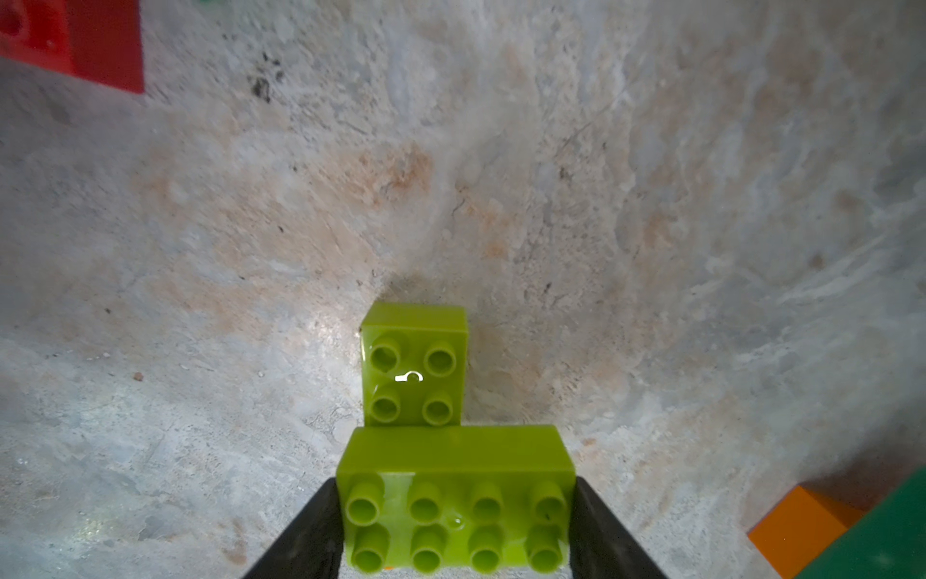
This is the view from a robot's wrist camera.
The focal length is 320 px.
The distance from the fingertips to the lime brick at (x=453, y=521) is 0.008 m.
